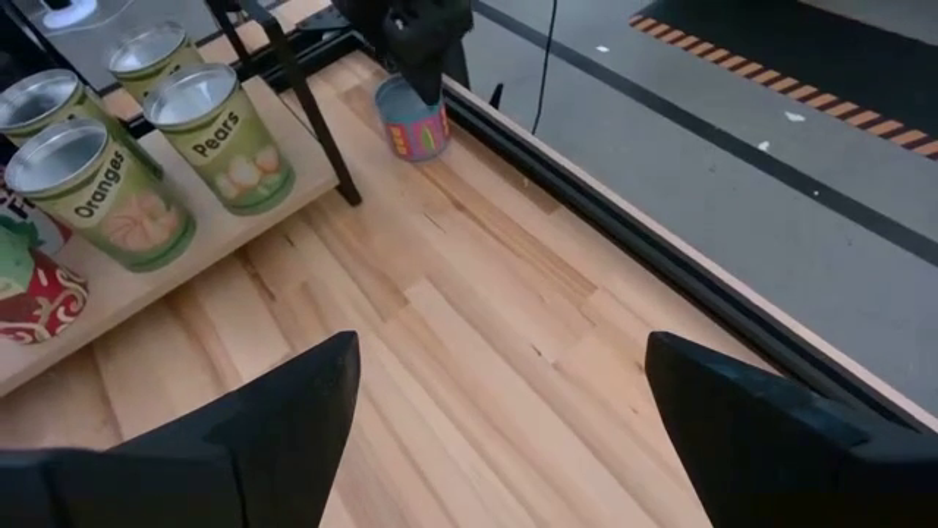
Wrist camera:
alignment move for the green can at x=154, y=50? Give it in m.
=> Just 0.258 meters to the left and 0.086 meters up.
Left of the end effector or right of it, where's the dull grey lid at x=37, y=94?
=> Easy: left.
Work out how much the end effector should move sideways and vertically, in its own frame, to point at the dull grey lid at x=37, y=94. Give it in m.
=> The alignment correction needed for the dull grey lid at x=37, y=94 in the tool frame is 0.339 meters to the left and 0.053 meters up.
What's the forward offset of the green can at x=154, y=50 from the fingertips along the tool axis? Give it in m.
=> 0.316 meters along the approach axis.
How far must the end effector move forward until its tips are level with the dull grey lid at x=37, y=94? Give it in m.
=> 0.289 meters along the approach axis.
